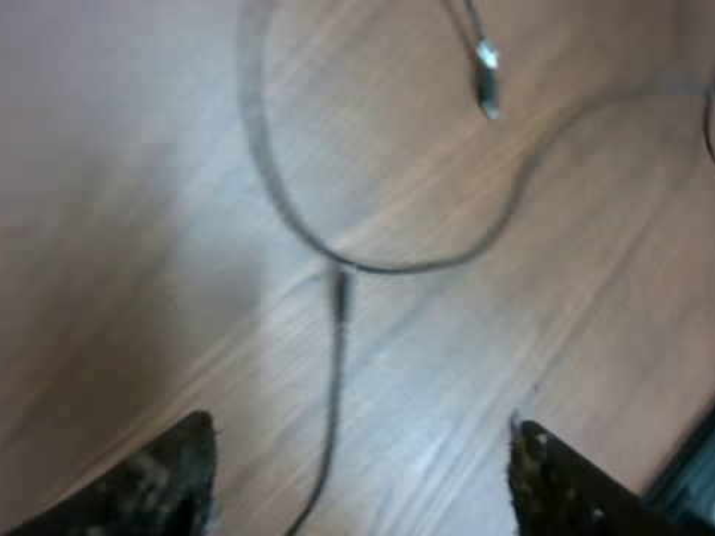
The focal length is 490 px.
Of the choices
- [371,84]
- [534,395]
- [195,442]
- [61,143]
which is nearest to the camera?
[195,442]

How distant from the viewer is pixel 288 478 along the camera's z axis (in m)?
0.323

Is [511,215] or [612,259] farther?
[612,259]

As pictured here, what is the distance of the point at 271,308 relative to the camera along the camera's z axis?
30.9cm

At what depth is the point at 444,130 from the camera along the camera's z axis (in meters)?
0.334

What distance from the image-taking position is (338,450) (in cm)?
33.3

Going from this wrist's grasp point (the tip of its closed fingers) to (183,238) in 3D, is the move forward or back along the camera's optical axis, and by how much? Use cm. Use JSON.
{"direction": "forward", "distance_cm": 19.3}

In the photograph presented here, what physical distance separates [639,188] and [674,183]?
4.0 cm

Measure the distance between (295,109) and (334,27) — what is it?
5.8 centimetres

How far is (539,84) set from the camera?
1.166 ft

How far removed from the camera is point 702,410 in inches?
17.60

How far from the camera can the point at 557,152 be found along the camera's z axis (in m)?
0.366

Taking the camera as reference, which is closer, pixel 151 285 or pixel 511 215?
pixel 151 285

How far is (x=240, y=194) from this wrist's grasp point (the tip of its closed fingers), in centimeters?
22.7

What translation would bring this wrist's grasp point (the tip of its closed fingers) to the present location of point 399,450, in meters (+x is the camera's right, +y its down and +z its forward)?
(0.029, 0.098, 0.253)

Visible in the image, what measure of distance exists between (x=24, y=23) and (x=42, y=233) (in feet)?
0.357

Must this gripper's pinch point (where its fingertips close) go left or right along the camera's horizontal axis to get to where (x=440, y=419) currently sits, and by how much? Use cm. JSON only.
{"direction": "right", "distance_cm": 6.0}

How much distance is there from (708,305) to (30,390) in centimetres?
53.4

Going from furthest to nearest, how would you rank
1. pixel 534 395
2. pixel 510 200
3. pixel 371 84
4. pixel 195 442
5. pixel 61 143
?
pixel 534 395, pixel 510 200, pixel 371 84, pixel 61 143, pixel 195 442

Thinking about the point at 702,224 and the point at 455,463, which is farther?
the point at 702,224

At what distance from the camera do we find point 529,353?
1.235ft

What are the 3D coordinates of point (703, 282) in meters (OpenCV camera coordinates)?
(0.318, 0.013, 0.432)

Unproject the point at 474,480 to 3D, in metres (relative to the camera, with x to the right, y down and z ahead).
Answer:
(0.091, 0.165, 0.372)

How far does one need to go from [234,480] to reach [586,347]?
0.950 ft

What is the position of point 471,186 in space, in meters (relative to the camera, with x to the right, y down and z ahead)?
(0.082, -0.058, 0.345)

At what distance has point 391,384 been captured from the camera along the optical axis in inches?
13.41

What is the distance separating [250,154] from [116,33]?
0.094 m
